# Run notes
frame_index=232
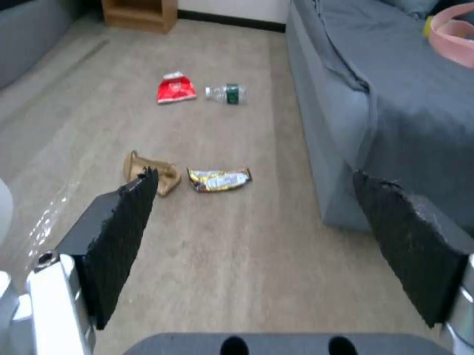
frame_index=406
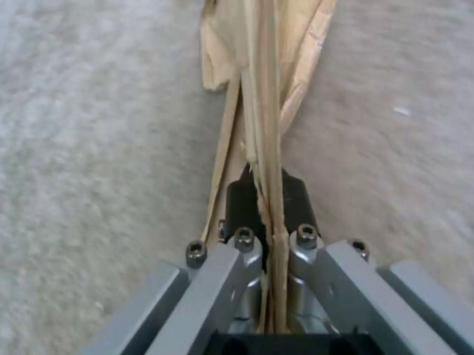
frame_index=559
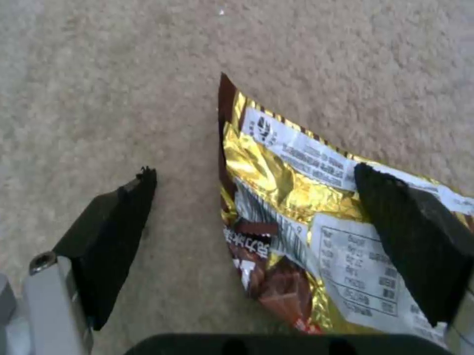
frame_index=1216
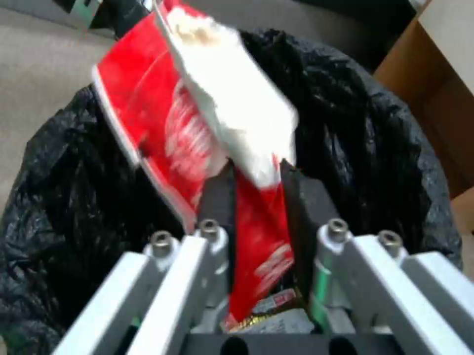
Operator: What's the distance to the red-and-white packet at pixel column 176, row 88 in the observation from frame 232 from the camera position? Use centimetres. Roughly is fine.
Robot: 104 centimeters
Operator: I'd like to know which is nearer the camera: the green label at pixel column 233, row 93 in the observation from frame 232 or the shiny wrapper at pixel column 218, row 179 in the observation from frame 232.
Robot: the shiny wrapper
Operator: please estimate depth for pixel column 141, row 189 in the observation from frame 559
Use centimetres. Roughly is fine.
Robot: 11 centimeters
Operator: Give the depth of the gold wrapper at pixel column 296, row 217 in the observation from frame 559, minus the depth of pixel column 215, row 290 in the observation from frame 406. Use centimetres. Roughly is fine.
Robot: 4 centimeters
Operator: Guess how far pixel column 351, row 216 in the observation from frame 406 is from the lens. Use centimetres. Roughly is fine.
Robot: 13 centimeters
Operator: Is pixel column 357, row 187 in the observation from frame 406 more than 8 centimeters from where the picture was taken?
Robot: yes
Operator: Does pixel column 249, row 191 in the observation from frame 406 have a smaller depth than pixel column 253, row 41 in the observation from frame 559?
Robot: yes
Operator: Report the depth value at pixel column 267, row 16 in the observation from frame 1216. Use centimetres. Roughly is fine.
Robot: 70 centimeters
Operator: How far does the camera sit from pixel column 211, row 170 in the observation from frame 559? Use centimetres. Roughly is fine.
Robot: 12 centimeters
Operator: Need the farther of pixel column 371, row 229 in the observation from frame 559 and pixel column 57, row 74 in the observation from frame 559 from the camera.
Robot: pixel column 57, row 74 in the observation from frame 559
